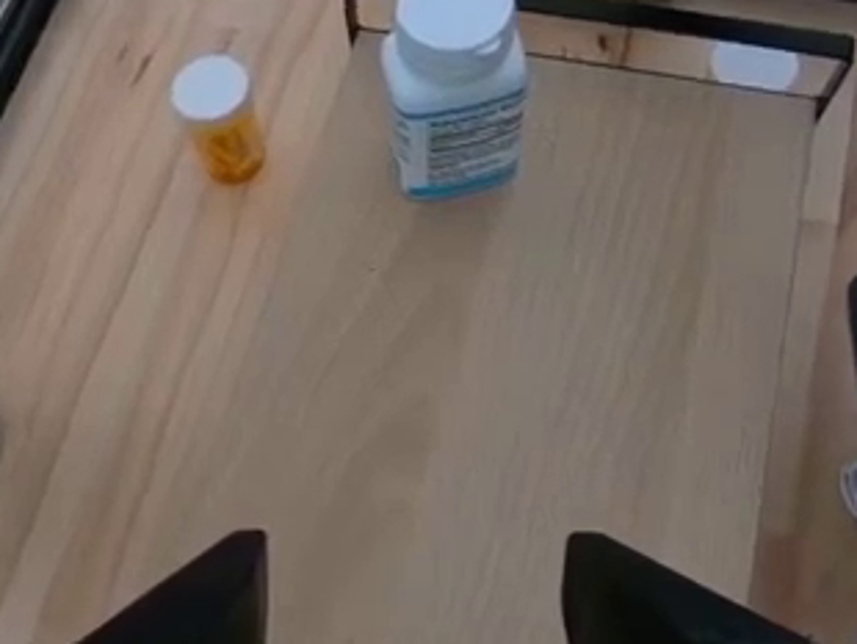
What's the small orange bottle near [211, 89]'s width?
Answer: 38 mm
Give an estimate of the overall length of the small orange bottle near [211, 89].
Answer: 72 mm
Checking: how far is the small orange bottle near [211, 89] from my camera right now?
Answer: 503 mm
